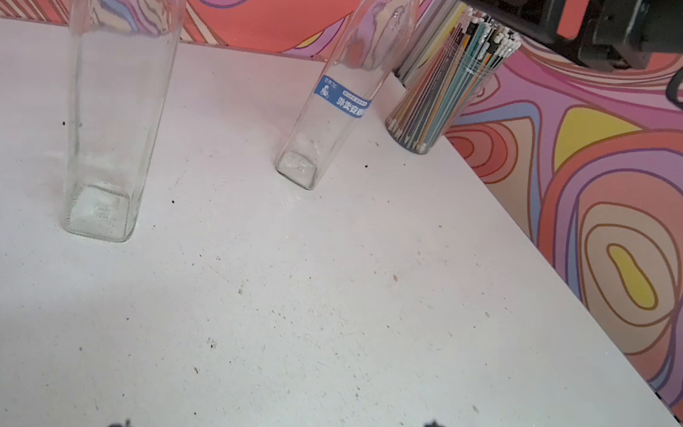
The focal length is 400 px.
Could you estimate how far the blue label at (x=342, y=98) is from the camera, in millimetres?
388 mm
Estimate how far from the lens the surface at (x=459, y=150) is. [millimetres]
827 mm
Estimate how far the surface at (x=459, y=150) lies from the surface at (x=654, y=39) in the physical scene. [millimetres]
598 mm
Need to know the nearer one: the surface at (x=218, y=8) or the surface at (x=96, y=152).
The surface at (x=96, y=152)
